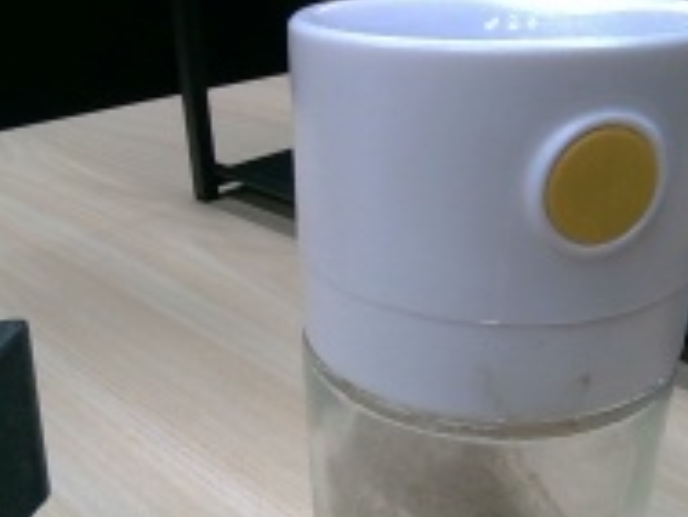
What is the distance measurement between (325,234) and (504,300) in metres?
0.03

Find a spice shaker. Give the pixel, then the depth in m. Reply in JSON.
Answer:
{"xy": [500, 347], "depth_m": 0.104}

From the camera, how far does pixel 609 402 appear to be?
0.11 m

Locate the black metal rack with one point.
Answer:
(191,60)

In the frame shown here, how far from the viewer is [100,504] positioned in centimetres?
21.9

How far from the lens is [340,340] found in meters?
0.12

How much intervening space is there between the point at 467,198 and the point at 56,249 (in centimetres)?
32.6

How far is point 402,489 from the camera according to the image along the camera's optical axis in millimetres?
121

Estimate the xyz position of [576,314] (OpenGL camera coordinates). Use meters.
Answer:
(0.030, -0.007, -0.102)

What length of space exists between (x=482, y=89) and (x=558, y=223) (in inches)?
0.75

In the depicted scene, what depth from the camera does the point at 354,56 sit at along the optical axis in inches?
3.84

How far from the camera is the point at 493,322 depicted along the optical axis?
4.05 inches

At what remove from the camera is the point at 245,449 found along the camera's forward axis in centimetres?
24.0

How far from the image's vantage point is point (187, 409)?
0.26 metres

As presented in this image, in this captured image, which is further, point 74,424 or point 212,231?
point 212,231

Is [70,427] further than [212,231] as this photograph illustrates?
No

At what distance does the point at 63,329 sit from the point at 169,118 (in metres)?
0.33

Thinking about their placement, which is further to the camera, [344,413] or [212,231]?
[212,231]

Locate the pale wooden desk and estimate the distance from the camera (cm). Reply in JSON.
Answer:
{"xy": [30, 274], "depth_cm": 35.9}

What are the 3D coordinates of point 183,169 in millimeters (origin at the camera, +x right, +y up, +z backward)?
(-98, 55, -492)
